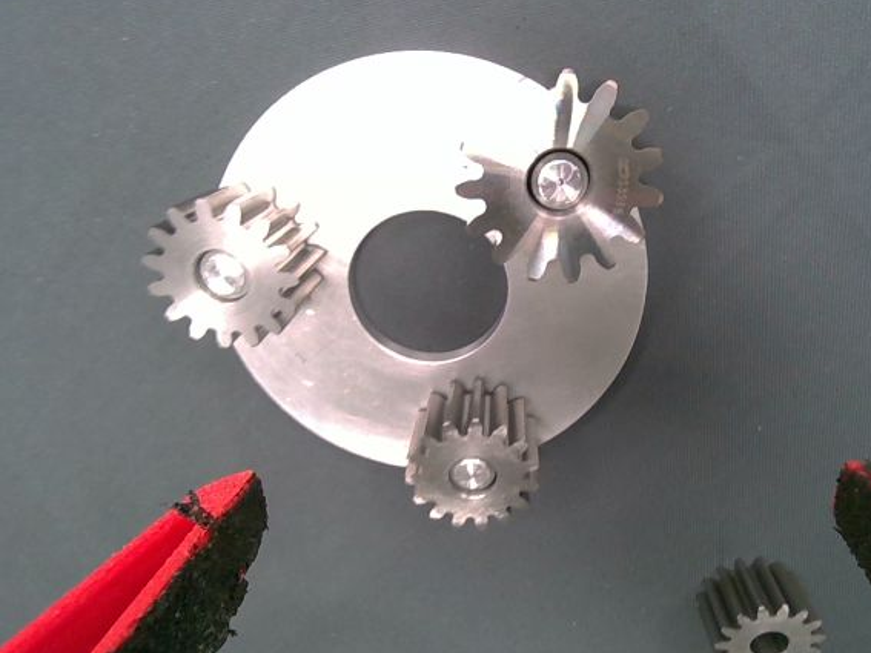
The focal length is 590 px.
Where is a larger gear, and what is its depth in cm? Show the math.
Location: (472, 466)
Edges: (471, 391), (471, 520)
Size in pixels = 520 - 391 = 129 px
Real size ≈ 4.2 cm
Distance from the camera = focal length × real size / size in pixels = 590 × 4.2 / 129 = 19.2 cm
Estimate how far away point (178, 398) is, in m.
0.211
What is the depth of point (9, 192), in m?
0.181
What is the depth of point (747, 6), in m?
0.155
